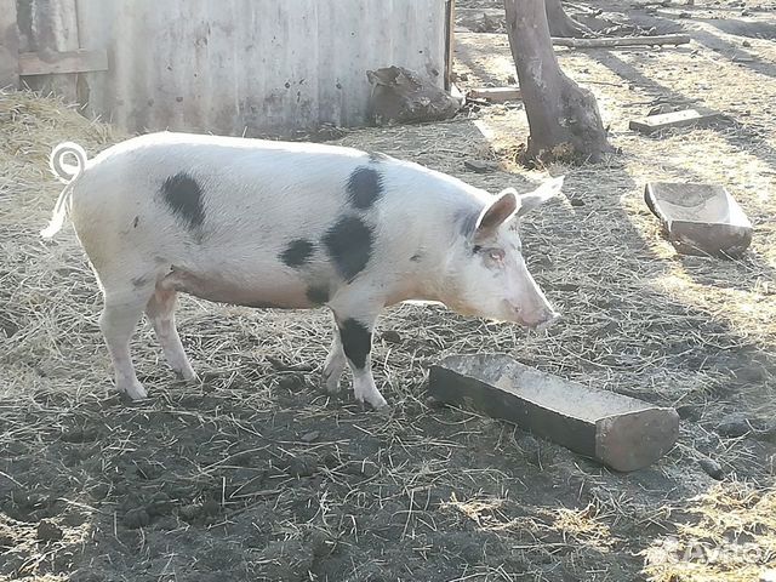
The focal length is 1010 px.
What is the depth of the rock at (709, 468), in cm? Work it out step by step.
Opposite edges: (700, 458), (723, 478)
True size ~ 10.3 cm
Size in the image = sqrt((723 - 700)**2 + (478 - 458)**2) = 30 px
Distance = focal length * true size / size in the image = 1010 * 10.3 / 30 = 346.8 cm
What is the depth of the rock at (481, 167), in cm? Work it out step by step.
Opposite edges: (464, 165), (498, 168)
True size ~ 24.9 cm
Size in the image = sqrt((498 - 464)**2 + (168 - 165)**2) = 34 px
Distance = focal length * true size / size in the image = 1010 * 24.9 / 34 = 739.7 cm
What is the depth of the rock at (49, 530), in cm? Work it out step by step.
Opposite edges: (36, 530), (62, 530)
True size ~ 7.6 cm
Size in the image = 62 - 36 = 26 px
Distance = focal length * true size / size in the image = 1010 * 7.6 / 26 = 295.2 cm
